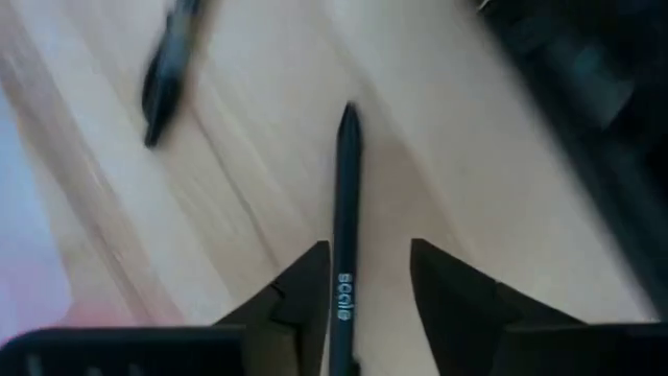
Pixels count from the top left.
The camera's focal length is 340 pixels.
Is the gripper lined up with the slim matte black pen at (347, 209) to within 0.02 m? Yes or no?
yes
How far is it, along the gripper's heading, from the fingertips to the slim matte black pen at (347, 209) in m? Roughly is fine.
0.02
